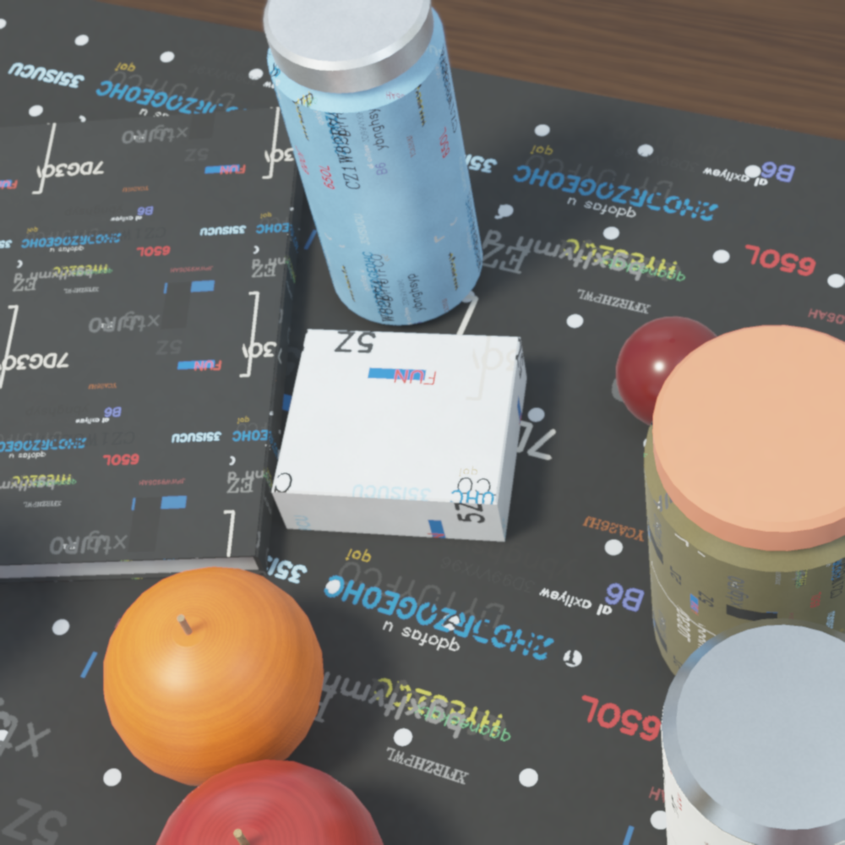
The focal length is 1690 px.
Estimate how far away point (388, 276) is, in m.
0.658
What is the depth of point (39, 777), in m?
0.605
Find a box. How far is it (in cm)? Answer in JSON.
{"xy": [402, 434], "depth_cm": 62.7}
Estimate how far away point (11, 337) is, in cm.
69.7
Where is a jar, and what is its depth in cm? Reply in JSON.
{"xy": [378, 151], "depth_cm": 59.8}
